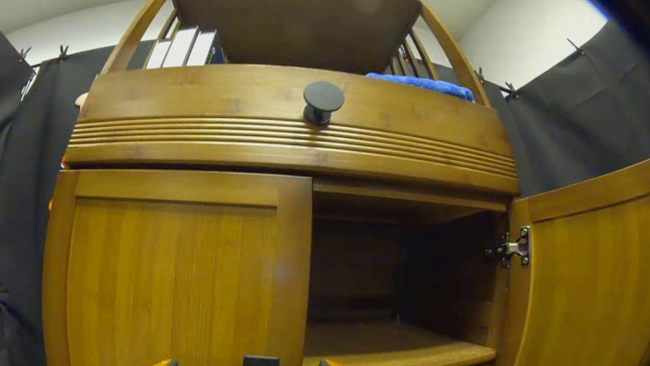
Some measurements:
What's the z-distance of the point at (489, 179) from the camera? Roughly 325 millimeters from the viewpoint.
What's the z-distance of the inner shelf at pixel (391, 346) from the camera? Roughly 359 millimeters from the viewpoint.
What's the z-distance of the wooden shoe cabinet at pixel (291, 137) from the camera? Roughly 289 millimeters from the viewpoint.
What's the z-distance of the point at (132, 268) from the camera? Roughly 213 millimeters from the viewpoint.
